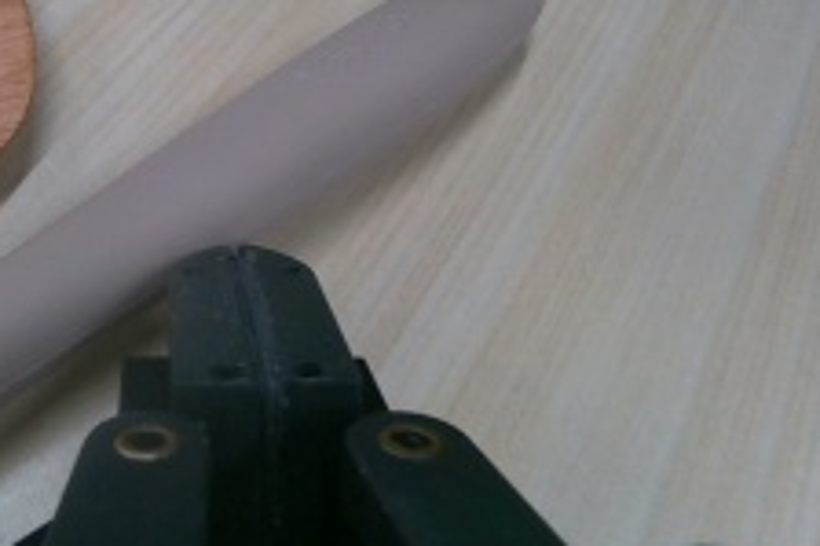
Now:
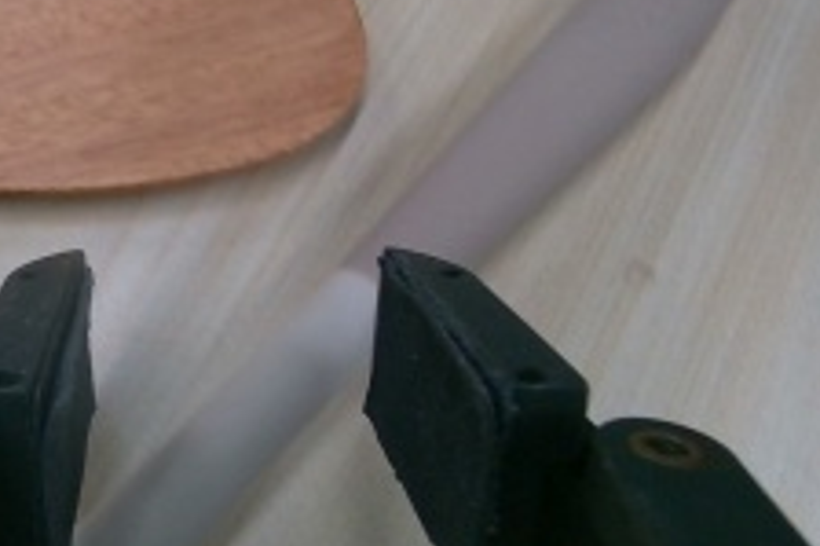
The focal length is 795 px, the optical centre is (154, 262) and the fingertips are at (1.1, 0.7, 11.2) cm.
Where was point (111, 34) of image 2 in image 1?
out of view
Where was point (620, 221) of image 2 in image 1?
[343, 315]
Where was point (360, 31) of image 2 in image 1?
[35, 70]
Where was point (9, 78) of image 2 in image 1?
out of view
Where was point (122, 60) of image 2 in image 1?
out of view
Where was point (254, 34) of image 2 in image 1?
out of view
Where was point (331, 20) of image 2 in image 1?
out of view
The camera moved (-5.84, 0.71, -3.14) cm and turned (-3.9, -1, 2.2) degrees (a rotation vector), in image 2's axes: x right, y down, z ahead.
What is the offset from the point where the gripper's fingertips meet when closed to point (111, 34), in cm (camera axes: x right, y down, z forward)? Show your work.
In image 1: out of view, so can't triangulate
Depth: about 15.2 cm
Right of the camera = (x - centre x) * depth / focal length = (111 - 154) * 15.2 / 795 = -0.8 cm
Down from the camera = (y - centre y) * depth / focal length = (34 - 262) * 15.2 / 795 = -4.4 cm
Offset = (right, down, depth) - fingertips = (-0.8, -4.4, 15.2) - (1.1, 0.7, 11.2) = (-1.9, -5.1, 4.0) cm
Between the fingers? no
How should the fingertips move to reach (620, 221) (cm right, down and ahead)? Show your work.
In image 1: (343, 315)
Lens distortion: small
With the camera's turn undone = (343, 315) rotated by (3.9, 1, -2.2) degrees = (358, 253)
Disparity in x = 358 - 620 = -262 px
Pixels from centre = 358 - 154 = 204 px
Depth = (focal length * move right - pixels from centre * move ahead) / disparity = (795 * (-5.84) - 204 * (-3.14)) / (-262) = (-4642.8 - (-640.56)) / (-262) = -4002.24 / (-262) = 15.3 cm
Right of the camera = (x - centre x) * depth / focal length = (620 - 154) * 15.3 / 795 = 9.0 cm
Down from the camera = (y - centre y) * depth / focal length = (221 - 262) * 15.3 / 795 = -0.8 cm
Offset = (right, down, depth) - fingertips = (9.0, -0.8, 15.3) - (1.1, 0.7, 11.2) = (7.9, -1.5, 4.1) cm
Between the fingers? no
